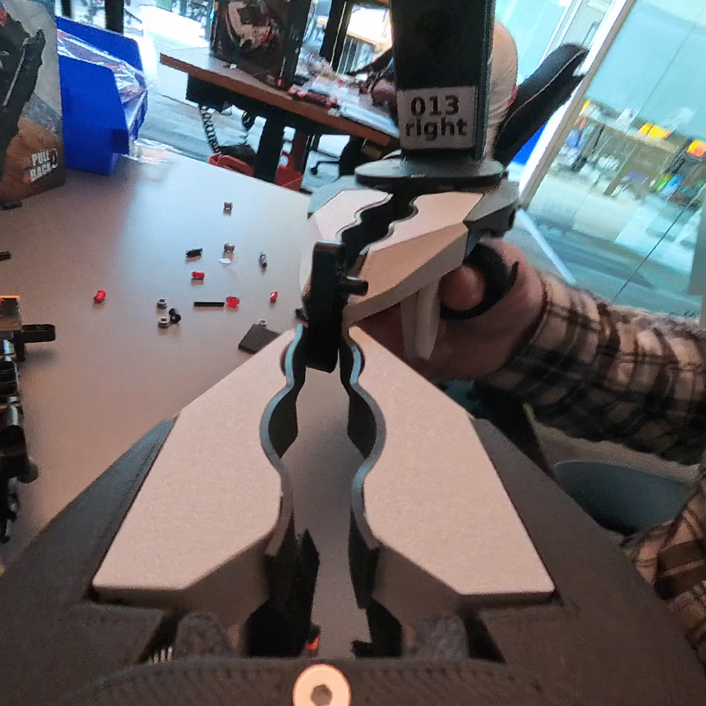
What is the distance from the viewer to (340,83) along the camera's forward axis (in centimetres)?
210.3

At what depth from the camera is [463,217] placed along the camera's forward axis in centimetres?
17.6

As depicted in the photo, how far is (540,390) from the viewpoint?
32.1 cm

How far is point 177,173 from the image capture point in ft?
1.815

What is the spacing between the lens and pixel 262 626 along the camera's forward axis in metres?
0.180

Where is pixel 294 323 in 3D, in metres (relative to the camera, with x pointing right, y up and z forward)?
(-0.050, 0.023, 0.376)

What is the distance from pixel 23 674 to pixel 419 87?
0.852 feet

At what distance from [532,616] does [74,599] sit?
0.202 feet

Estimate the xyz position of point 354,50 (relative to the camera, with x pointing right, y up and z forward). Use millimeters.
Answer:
(-12, 3103, 4942)

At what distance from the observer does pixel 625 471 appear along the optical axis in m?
0.502

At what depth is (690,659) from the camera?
0.057m

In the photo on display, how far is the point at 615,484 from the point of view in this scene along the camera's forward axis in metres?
0.478

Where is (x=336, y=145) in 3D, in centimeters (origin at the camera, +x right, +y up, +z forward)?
(-15.0, 165.8, 380.4)

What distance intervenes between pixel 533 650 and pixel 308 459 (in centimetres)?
21.5

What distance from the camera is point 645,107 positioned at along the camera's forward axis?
3.672 m
